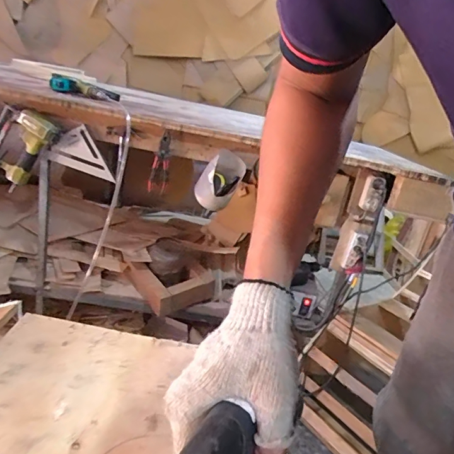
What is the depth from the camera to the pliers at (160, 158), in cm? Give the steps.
Opposite edges: (167, 130), (155, 191)
Physical size across the line of sight ≈ 17.3 cm
Apparent size = √((167 − 155)² + (191 − 130)²) = 62 px
Focal length ≈ 420 px
Distance = focal length × physical size / apparent size = 420 × 17.3 / 62 = 117.2 cm
